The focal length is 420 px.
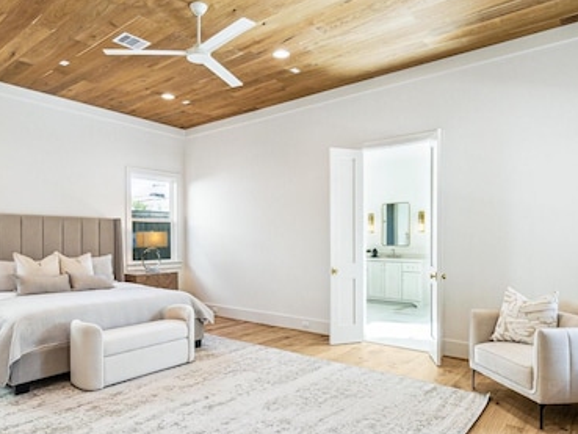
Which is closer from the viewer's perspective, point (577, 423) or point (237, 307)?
point (577, 423)

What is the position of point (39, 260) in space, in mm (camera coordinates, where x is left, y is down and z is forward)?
(3060, 547, 4959)

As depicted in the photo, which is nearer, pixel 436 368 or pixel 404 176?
pixel 436 368

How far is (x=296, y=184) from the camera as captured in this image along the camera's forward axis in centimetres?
573

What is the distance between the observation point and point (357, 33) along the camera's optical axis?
392cm

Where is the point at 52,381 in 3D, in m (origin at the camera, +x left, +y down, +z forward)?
(2.07, 1.44, 3.45)

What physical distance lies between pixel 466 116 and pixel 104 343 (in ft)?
13.2

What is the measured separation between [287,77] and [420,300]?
4456 mm

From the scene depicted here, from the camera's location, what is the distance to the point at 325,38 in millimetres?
3990

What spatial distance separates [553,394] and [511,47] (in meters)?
3.12

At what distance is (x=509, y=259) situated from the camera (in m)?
4.06

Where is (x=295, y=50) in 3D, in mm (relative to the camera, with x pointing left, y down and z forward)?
(-48, -1602, 4234)

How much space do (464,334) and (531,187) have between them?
157 cm

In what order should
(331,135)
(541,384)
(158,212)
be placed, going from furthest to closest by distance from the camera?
1. (158,212)
2. (331,135)
3. (541,384)

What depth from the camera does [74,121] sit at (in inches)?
223

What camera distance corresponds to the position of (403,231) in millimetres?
7634

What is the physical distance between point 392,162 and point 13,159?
19.4ft

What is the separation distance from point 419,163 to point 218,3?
5077 millimetres

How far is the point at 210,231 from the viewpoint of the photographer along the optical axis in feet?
22.0

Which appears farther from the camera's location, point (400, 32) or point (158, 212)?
point (158, 212)

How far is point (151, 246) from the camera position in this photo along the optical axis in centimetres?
612

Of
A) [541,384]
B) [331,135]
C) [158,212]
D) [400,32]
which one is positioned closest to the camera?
[541,384]

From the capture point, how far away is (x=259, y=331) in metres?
5.47
